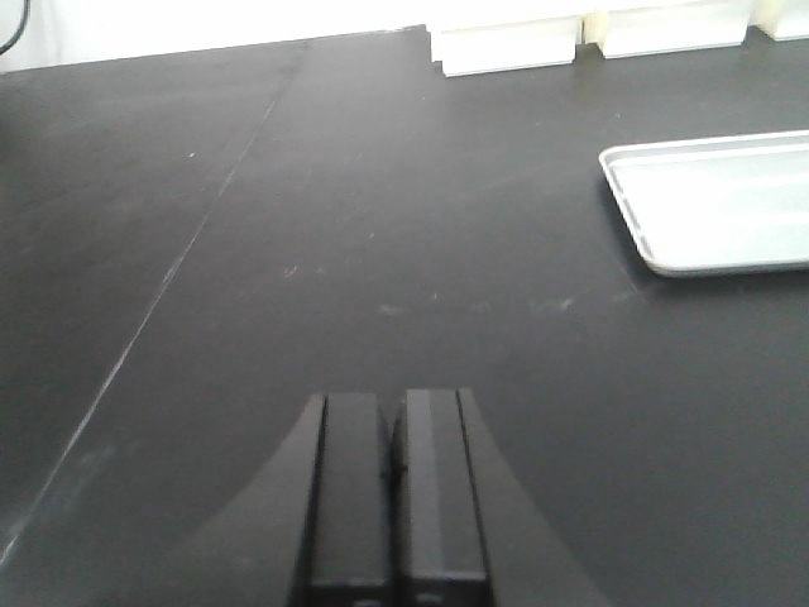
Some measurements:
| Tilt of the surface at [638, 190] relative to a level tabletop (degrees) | 1 |
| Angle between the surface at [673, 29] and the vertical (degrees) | 20 |
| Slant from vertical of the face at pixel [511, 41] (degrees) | 18 |
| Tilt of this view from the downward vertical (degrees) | 52 |
